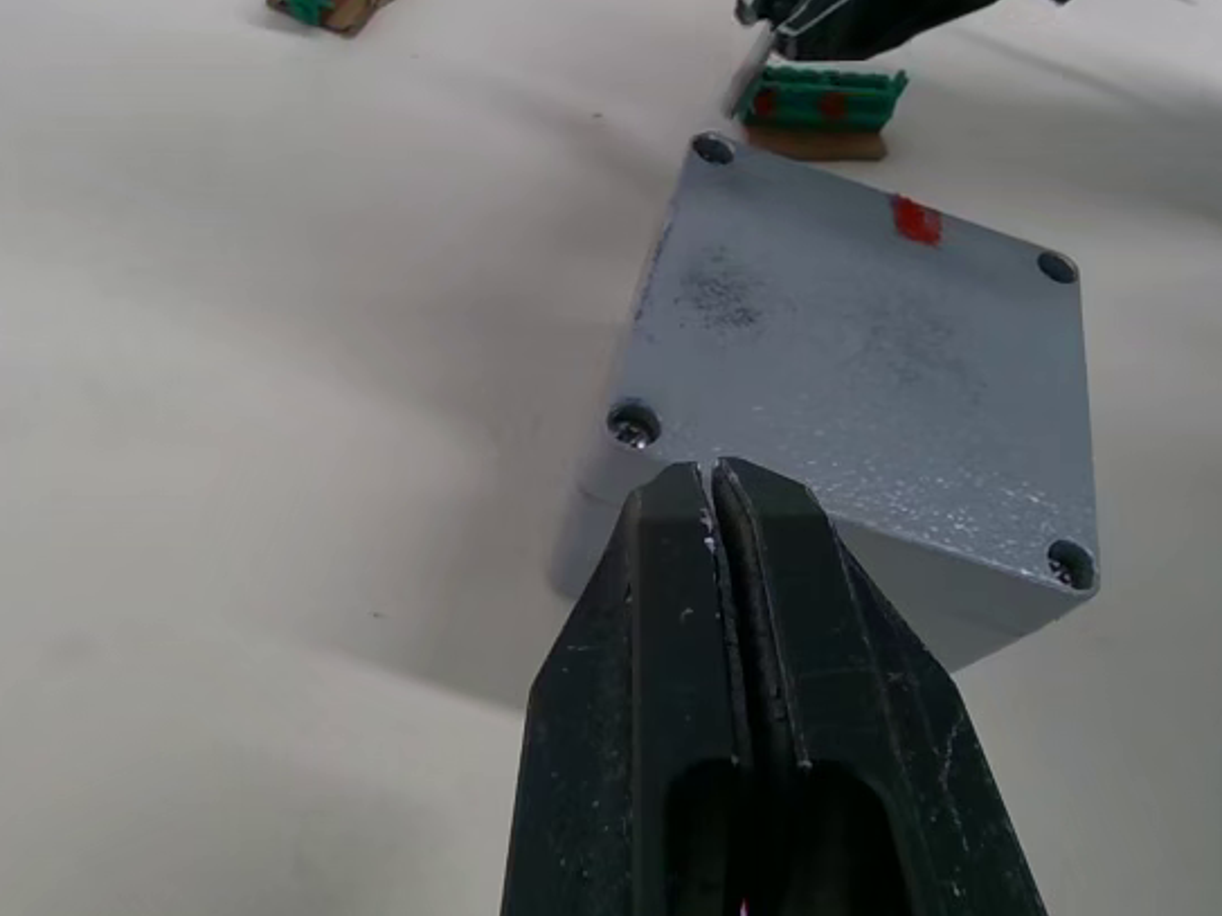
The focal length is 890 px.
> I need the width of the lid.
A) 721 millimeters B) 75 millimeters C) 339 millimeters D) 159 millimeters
B
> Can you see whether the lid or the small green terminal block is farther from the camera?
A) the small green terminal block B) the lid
A
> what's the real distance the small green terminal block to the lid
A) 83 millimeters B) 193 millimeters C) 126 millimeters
C
